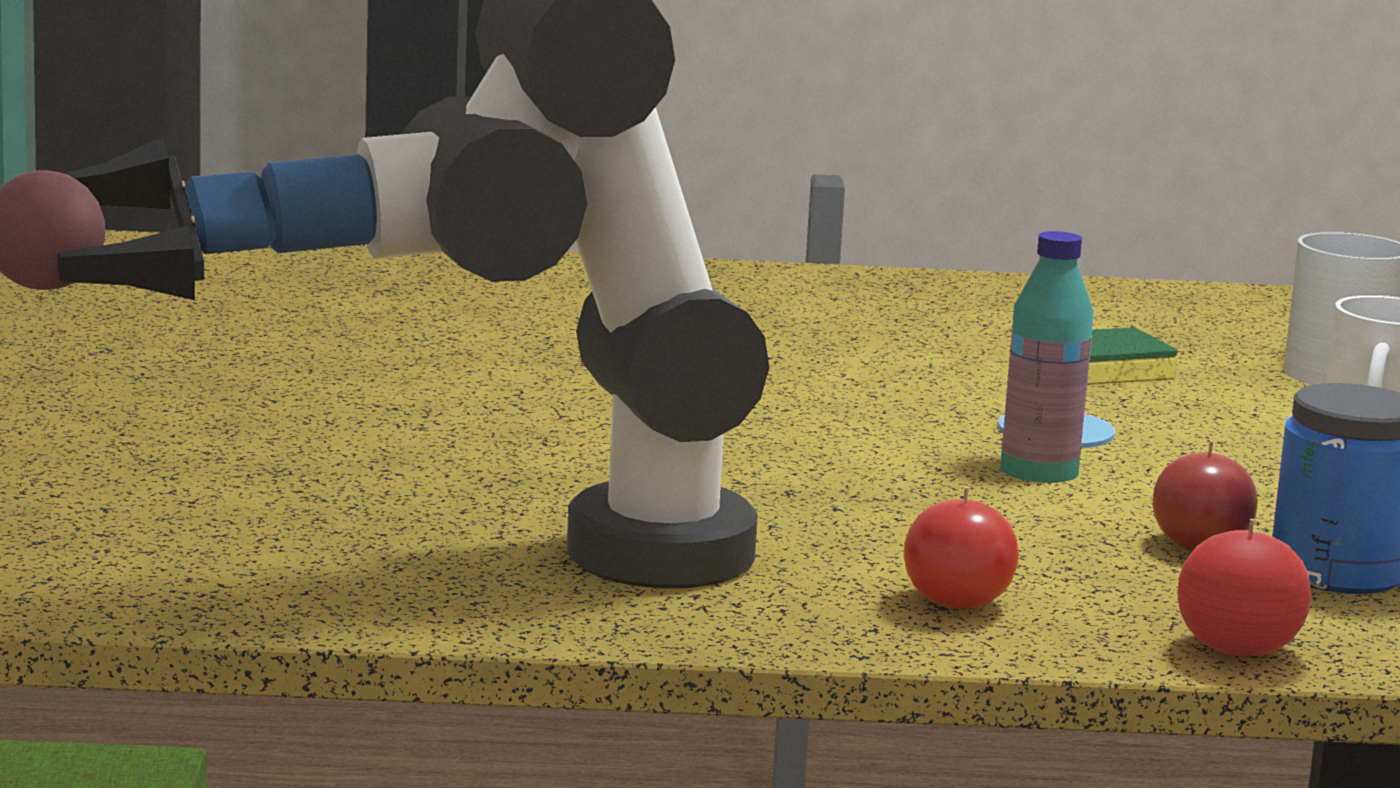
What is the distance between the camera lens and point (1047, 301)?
192.3 cm

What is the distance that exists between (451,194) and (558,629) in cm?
26.2

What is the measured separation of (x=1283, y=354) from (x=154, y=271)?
3.599 feet

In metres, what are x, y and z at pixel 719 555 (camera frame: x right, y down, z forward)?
(0.012, 0.099, 1.716)

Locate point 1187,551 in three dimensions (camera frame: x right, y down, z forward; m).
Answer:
(0.317, 0.102, 1.830)

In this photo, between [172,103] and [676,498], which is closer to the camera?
[676,498]

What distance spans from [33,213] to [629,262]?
0.349 meters

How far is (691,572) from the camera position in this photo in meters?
1.710

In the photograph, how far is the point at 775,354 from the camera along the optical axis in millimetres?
2238

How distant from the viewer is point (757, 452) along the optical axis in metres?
1.987

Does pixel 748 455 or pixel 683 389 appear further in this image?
pixel 748 455

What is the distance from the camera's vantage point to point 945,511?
1689mm

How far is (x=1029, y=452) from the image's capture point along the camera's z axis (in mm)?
1950

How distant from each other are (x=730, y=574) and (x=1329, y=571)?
377 millimetres

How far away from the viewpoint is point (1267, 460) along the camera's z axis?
203.2cm

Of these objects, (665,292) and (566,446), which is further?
(566,446)

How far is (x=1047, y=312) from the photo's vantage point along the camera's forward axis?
1922 millimetres
